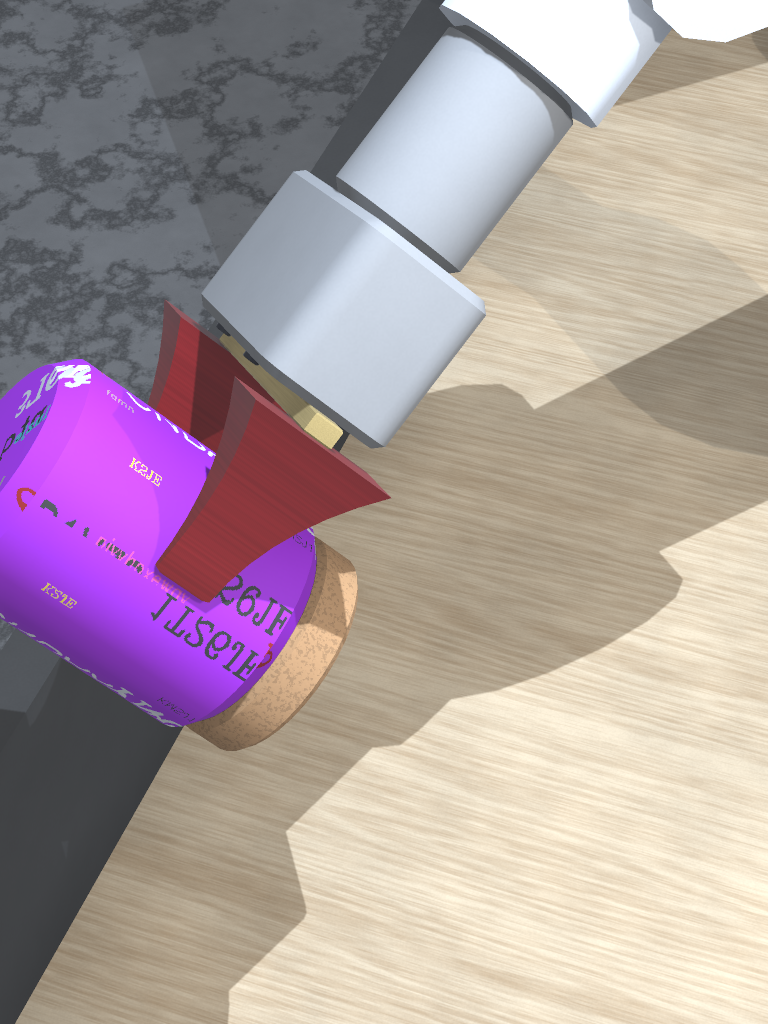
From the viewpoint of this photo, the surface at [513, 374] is 1092 millimetres away.
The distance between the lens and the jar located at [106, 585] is 649 millimetres.
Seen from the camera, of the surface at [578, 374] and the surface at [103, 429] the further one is the surface at [578, 374].
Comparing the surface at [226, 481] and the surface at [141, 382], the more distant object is the surface at [141, 382].
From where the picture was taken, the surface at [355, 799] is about 936 millimetres away.
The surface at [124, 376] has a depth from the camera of 1999 millimetres.
